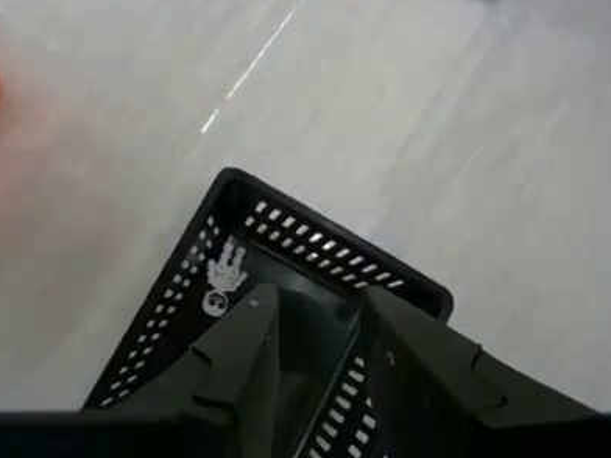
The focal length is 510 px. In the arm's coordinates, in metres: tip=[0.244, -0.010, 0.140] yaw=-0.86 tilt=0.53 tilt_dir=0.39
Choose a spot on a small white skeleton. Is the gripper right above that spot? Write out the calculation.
Small white skeleton: pixel (225, 273)
Spot straight below the gripper: (244, 301)
Offset right in the picture: about -0.011 m
Offset up in the picture: about 0.013 m
Picture right, in the arm's axes = (cos(yaw), sin(yaw)) = (cos(-0.86), sin(-0.86)) = (0.652, -0.758)
Picture up, in the arm's axes = (-sin(yaw), cos(yaw)) = (0.758, 0.652)
Move = offset right * picture right + offset up * picture up = -0.011 * (0.652, -0.758) + 0.013 * (0.758, 0.652) = (0.003, 0.017) m
Goal = tip + move = (0.244, -0.010) + (0.003, 0.017) = (0.247, 0.007) m
Distance to move = sqrt(0.003^2 + 0.017^2) = 0.017 m
Lined up (within 0.02 m)? 0.017 < 0.02, so yes
